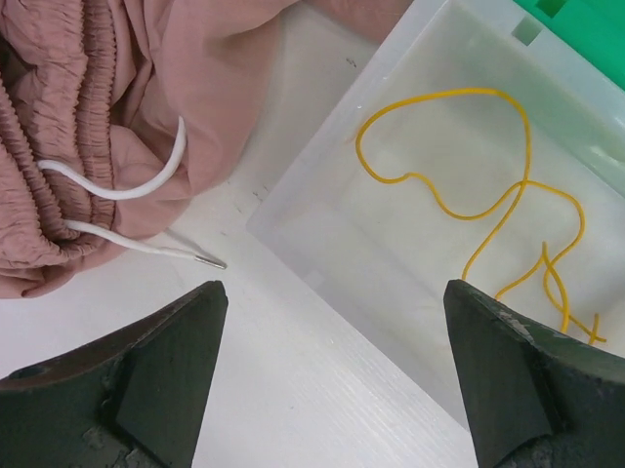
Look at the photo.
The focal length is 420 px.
Camera distance of pixel [622, 165] in inches? 5.9 in
Less than 17 in from the camera: is that where pixel [276, 33] is? yes
I'm wondering how far pixel [354, 58] is from pixel [560, 295]. Report lengths in inches. 6.4 in
From pixel [622, 165], how far is pixel [276, 33] in inches? 6.4 in
If I'm looking through this camera, how far away is pixel [242, 266] in inches? 10.4 in
